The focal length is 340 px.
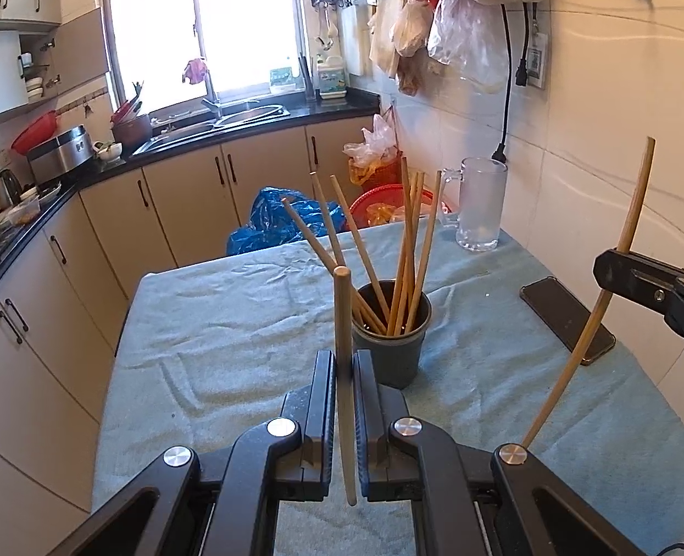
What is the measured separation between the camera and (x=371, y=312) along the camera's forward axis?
34.1 cm

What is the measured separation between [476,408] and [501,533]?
1.025 ft

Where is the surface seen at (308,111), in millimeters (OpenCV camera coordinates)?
(-150, -740, 1370)

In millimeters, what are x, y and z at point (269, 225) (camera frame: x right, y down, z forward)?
(-209, -151, 952)

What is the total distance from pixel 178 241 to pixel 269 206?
0.74 metres

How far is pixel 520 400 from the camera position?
32.7 centimetres

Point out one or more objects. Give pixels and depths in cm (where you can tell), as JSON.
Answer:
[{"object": "dark grey cup", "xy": [391, 341], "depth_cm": 30.1}, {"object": "clear glass mug", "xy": [482, 206]}, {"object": "black phone", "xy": [567, 319], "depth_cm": 39.9}]

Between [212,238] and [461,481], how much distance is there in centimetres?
157.5

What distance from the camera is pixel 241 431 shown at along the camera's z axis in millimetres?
327

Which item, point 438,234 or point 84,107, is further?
point 84,107

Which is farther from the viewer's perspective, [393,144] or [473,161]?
[393,144]

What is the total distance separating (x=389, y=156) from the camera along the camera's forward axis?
123.5 cm

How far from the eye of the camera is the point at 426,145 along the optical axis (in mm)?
1059

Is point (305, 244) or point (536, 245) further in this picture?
point (536, 245)

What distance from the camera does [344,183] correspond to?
1.52 metres

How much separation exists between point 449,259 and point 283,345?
308 mm

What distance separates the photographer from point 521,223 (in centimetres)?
71.1

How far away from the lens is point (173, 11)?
4.151 ft
